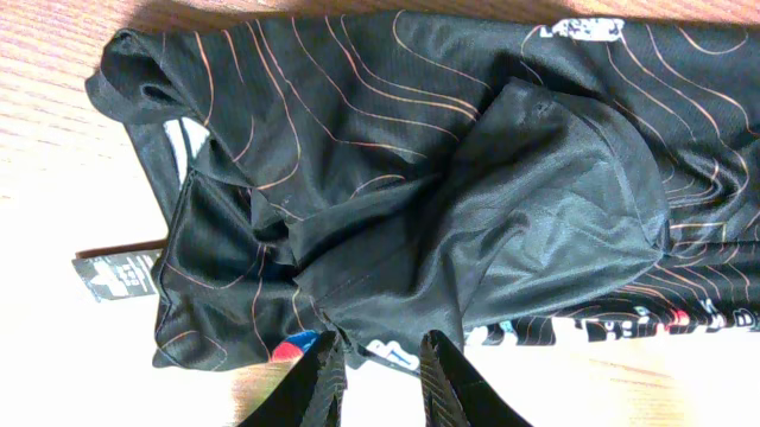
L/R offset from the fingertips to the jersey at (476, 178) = 4.1 centimetres to the right
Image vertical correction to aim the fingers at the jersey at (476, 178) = Up
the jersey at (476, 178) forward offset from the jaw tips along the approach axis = 8.6 centimetres
